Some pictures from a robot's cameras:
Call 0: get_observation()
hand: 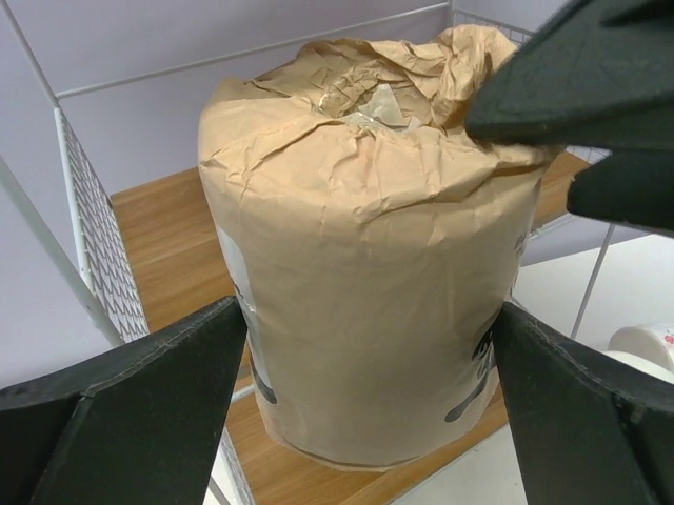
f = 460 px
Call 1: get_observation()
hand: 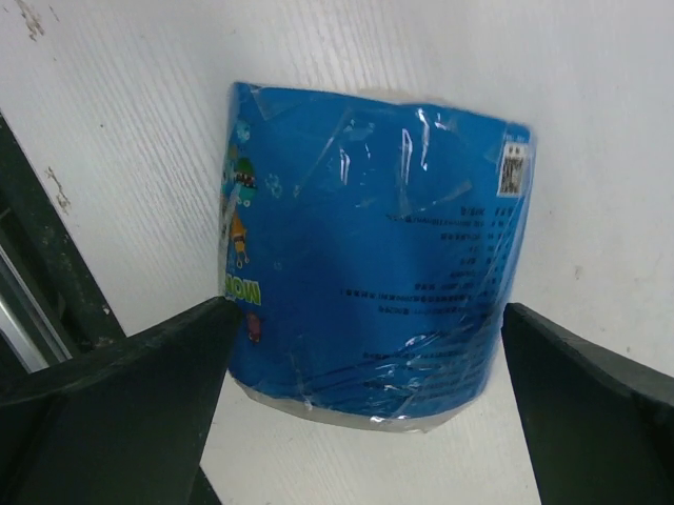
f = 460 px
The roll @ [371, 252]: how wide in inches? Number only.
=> 3.7
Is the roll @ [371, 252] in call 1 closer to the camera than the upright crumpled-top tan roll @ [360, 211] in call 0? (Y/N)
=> N
